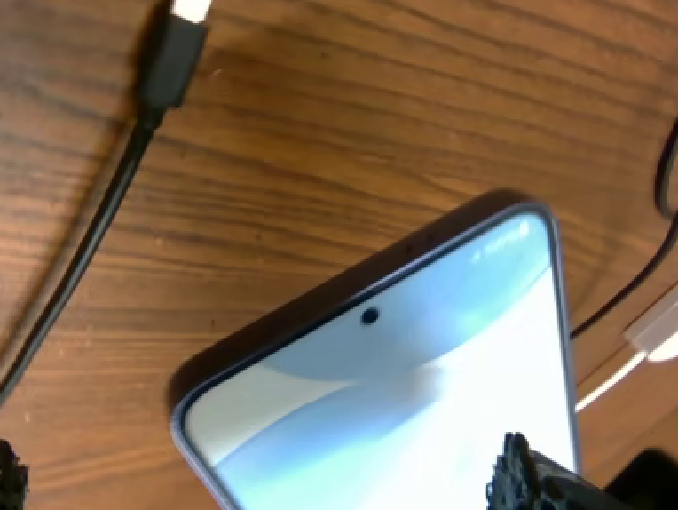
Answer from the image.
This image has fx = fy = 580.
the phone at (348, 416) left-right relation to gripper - right
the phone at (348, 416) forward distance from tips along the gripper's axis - 13 mm
